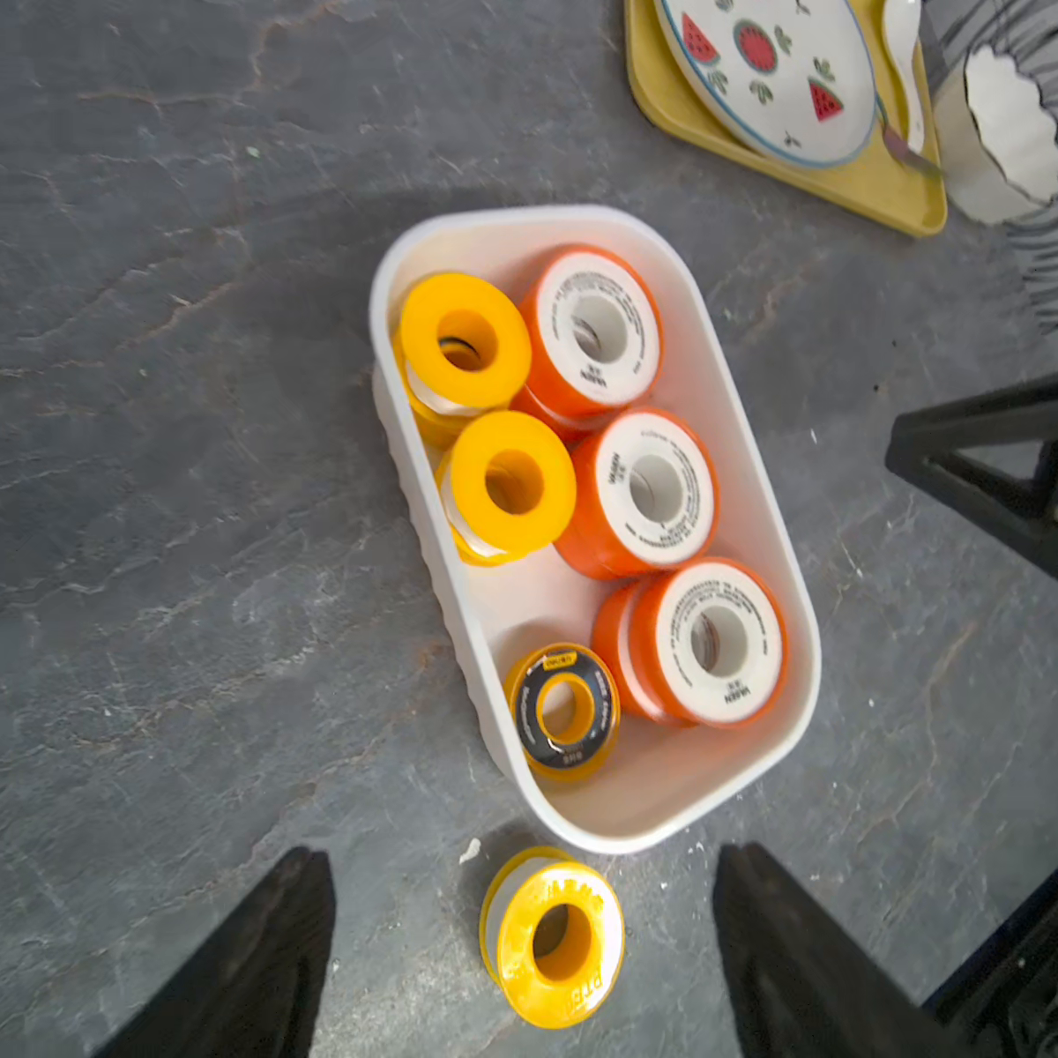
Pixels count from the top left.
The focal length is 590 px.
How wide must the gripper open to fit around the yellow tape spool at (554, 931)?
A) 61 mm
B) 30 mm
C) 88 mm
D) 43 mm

A

